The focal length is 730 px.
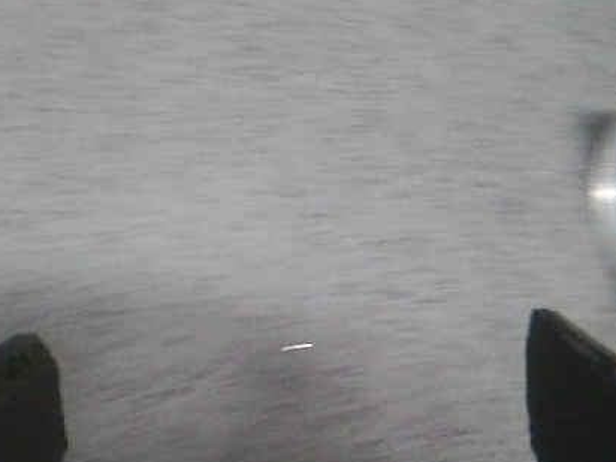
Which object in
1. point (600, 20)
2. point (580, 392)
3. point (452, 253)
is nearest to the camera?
point (580, 392)

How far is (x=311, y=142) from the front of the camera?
0.812 feet

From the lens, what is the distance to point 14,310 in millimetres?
197

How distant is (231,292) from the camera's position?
218 millimetres

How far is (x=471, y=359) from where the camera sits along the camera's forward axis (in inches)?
9.30

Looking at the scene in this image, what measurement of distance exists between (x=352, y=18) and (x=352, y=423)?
0.485 feet

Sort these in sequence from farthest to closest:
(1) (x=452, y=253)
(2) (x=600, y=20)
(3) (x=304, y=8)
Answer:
(2) (x=600, y=20)
(3) (x=304, y=8)
(1) (x=452, y=253)

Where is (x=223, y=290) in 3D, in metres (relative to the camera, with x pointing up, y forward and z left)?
(-0.018, 0.218, 0.025)

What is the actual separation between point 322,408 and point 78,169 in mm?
101

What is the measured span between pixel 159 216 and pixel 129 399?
0.180 ft

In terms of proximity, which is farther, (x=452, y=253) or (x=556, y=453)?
(x=452, y=253)

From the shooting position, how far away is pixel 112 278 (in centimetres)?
20.8

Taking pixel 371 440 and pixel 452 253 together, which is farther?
pixel 452 253

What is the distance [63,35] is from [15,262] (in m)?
0.078

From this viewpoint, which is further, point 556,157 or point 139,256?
point 556,157

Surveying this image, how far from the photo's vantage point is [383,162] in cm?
25.4

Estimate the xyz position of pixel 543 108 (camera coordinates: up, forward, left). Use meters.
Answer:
(0.048, 0.288, -0.092)

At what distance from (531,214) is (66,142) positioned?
0.161m

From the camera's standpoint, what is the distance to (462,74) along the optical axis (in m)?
0.281

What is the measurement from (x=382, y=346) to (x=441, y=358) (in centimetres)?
2.0

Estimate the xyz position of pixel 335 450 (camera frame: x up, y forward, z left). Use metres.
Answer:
(-0.062, 0.211, -0.008)

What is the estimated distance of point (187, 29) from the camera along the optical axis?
9.79 inches

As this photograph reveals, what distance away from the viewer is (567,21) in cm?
31.1
